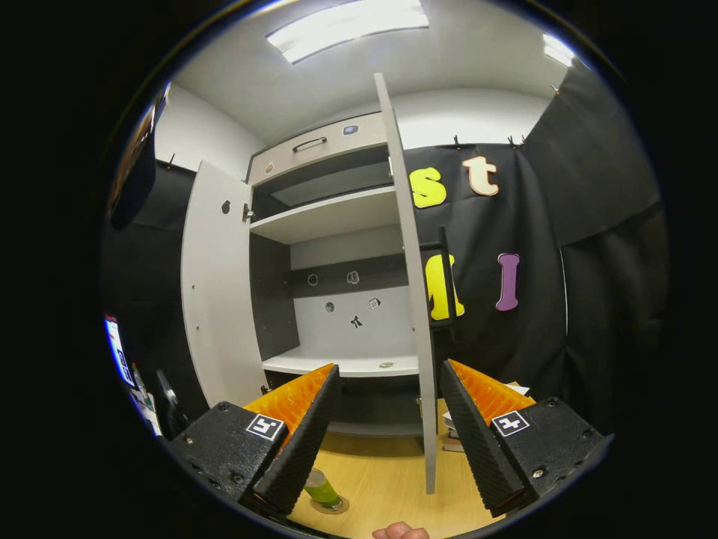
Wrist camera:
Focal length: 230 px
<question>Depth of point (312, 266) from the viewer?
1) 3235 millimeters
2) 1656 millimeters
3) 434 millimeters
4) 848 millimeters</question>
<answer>4</answer>
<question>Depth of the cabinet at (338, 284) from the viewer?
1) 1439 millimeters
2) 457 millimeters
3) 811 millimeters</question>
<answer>3</answer>
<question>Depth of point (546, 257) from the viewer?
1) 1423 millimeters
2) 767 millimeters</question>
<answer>2</answer>
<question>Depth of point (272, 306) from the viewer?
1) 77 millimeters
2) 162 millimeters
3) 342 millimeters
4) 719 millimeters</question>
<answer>4</answer>
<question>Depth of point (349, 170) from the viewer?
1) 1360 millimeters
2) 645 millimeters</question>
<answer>2</answer>
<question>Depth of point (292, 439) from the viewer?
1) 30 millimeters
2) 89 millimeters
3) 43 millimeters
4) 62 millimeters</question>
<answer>4</answer>
